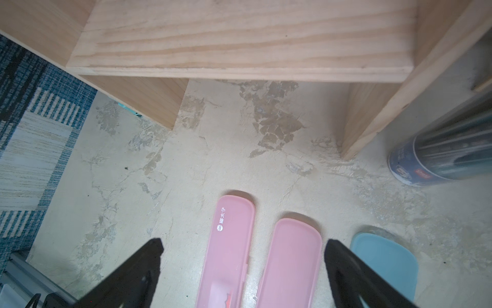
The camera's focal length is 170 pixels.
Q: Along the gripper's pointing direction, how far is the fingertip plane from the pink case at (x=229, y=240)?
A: 0.146 m
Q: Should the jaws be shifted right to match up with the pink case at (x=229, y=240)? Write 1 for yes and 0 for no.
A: 0
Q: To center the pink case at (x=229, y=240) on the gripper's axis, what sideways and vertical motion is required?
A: 0.025 m to the left and 0.177 m down
